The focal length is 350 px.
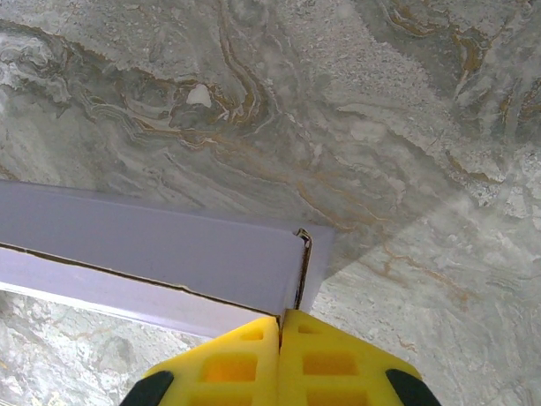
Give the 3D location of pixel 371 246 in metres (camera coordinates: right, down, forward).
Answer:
(0.070, 0.030, 0.240)

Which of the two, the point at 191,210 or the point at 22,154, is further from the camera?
the point at 22,154

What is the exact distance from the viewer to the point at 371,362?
0.066m

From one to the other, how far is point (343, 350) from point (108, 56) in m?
0.315

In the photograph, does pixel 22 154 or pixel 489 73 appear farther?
pixel 22 154

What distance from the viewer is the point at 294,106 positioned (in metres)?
0.257

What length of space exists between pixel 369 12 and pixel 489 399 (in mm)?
276

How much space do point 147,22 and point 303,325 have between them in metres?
0.296

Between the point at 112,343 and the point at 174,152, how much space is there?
16.4 cm

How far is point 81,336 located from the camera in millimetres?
287

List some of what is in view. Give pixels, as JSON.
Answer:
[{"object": "box", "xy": [169, 246]}]

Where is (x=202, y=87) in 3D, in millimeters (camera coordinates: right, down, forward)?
(-54, -92, 275)

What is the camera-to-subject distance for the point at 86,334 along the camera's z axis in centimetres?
28.6

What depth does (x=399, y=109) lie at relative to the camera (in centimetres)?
24.1

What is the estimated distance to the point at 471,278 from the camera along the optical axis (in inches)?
8.83

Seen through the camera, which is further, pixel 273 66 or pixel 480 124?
pixel 273 66

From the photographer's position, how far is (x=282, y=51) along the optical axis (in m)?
0.262

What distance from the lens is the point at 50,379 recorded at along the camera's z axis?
291 mm
